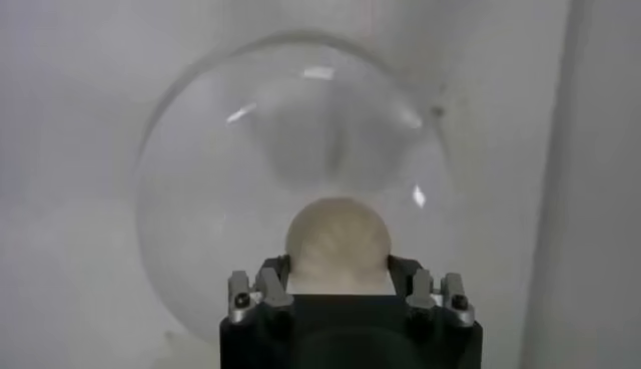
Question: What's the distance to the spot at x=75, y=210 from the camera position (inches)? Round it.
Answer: Estimated at 11 inches.

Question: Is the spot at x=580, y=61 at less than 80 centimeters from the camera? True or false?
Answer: True

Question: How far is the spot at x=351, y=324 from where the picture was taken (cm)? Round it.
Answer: 14 centimeters or so.

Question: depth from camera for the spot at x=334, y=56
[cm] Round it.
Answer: 29 centimeters or so.

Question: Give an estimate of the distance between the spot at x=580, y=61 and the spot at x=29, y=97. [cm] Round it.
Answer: roughly 51 centimeters

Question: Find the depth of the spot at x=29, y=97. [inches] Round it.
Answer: Approximately 11 inches.

